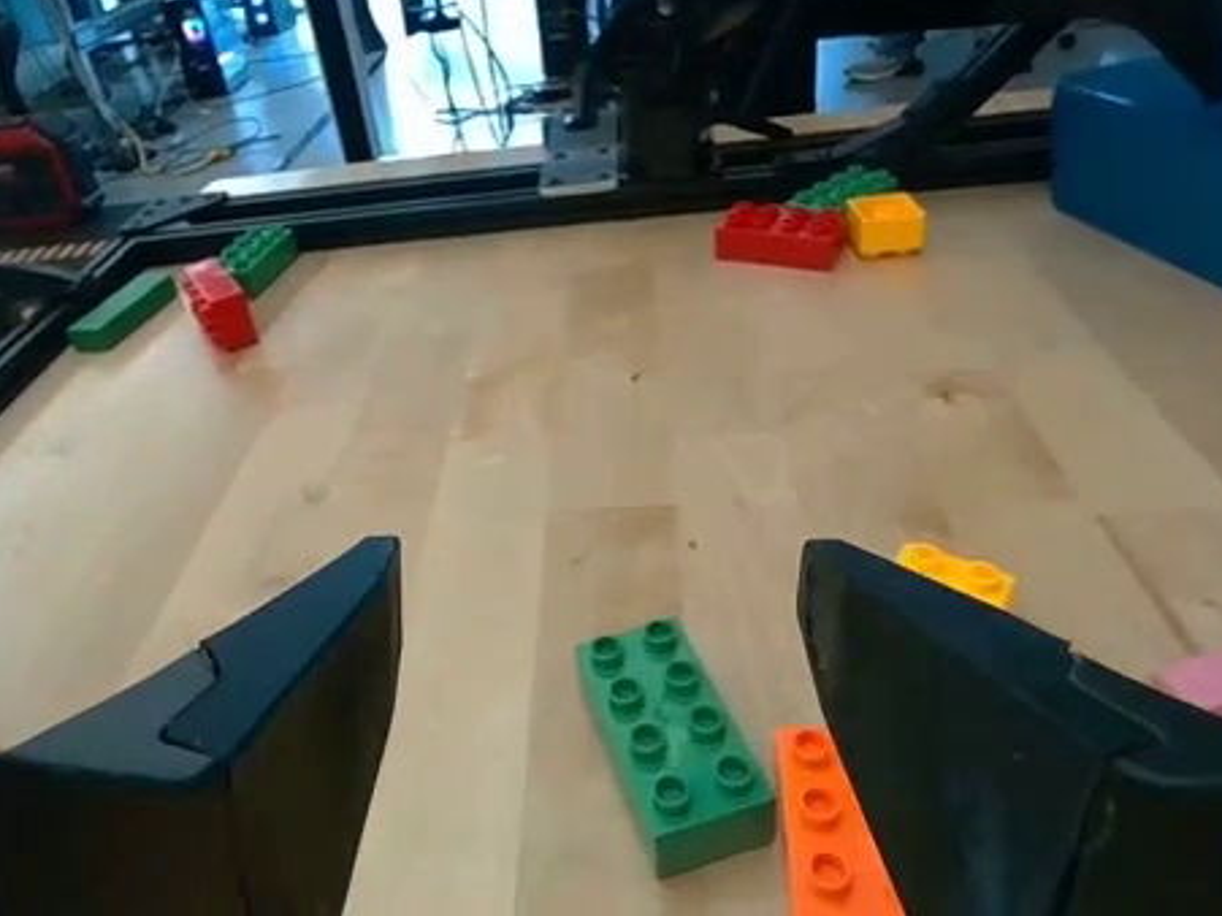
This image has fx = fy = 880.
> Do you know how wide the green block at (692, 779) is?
Approximately 0.033 metres.
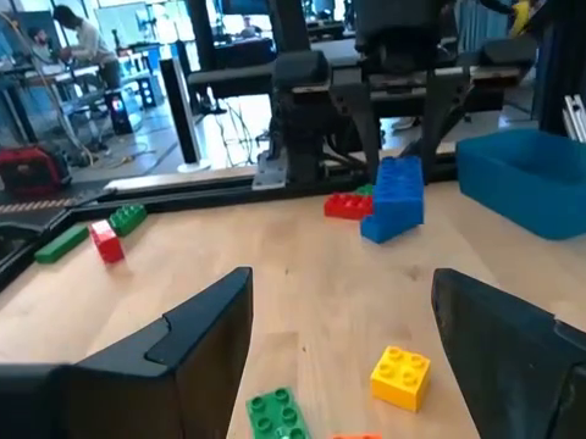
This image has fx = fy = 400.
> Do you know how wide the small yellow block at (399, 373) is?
Approximately 0.036 metres.
